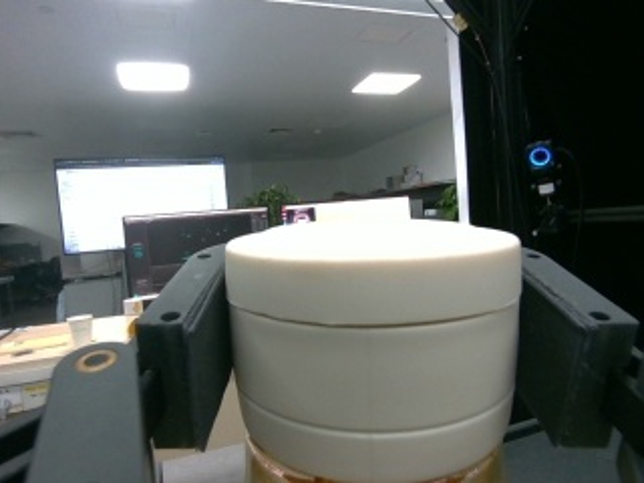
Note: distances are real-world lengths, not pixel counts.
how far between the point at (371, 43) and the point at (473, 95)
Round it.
Around 257 centimeters
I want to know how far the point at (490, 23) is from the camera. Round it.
Around 117 centimeters
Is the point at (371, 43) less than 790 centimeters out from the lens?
Yes
